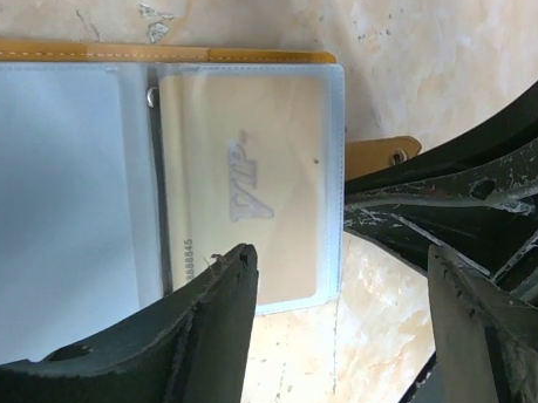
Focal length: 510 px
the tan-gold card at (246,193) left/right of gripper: Left.
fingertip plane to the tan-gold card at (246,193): 3.4 cm.
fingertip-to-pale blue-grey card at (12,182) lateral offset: Left 8.8 cm.
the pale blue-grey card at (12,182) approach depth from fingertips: 0.7 cm.
